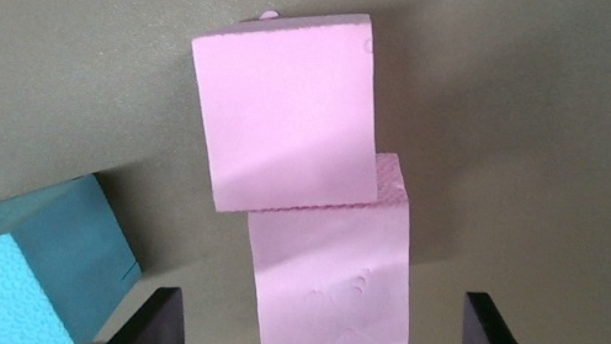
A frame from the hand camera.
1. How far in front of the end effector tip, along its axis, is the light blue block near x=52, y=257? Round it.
Around 3 cm to go.
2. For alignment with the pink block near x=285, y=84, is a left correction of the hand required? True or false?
true
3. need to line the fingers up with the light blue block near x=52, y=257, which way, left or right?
That's left.
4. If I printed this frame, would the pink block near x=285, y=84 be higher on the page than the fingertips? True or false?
True.
